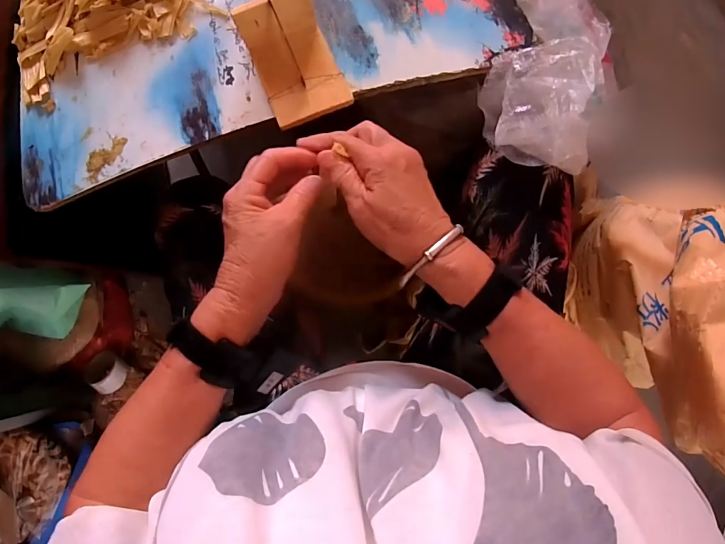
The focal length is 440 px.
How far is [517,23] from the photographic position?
1.319ft

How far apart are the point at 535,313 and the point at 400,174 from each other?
14.0 cm

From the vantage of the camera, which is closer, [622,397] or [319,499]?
[319,499]

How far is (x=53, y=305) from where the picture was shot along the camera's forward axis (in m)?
0.62

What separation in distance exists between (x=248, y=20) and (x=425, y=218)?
0.801 feet

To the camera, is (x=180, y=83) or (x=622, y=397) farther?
(x=180, y=83)

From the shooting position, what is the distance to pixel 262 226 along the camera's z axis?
31.0cm

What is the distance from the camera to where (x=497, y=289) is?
0.31m

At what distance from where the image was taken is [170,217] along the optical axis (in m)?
0.46

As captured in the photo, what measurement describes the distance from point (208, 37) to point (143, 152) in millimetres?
144

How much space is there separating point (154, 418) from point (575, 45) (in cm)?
47.7

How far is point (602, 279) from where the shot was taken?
0.64m

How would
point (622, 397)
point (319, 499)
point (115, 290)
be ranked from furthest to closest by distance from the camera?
point (115, 290) > point (622, 397) > point (319, 499)

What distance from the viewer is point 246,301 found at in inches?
12.00

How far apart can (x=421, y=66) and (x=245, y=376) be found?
13.00 inches

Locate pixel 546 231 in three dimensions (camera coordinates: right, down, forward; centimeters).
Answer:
(18.4, -4.1, 40.9)

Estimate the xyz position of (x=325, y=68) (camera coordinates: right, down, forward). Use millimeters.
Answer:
(-30, -192, 383)

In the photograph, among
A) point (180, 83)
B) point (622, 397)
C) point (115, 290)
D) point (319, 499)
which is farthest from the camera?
point (115, 290)

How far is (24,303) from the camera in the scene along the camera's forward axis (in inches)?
22.06

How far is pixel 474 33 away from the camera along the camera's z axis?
400 mm

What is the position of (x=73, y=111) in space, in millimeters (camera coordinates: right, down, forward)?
(-315, -189, 390)

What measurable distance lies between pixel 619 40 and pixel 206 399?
1154 millimetres
